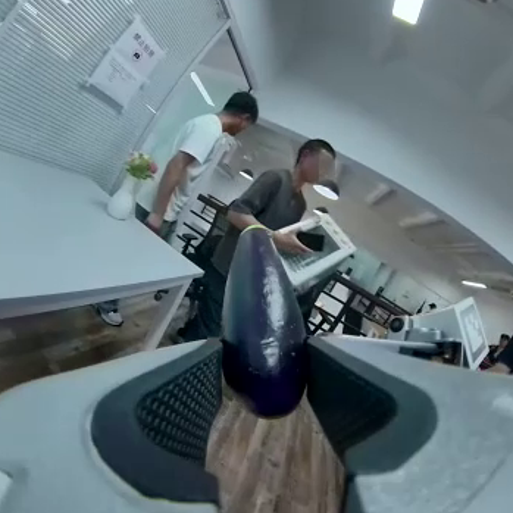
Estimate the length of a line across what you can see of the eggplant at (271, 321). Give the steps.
True size ≈ 4.3 cm
Opposite edges: (222, 321), (303, 321)
Size in the image = 303 − 222 = 81 px
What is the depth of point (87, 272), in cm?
45.5
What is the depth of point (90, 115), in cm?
102.1
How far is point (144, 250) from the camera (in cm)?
79.2
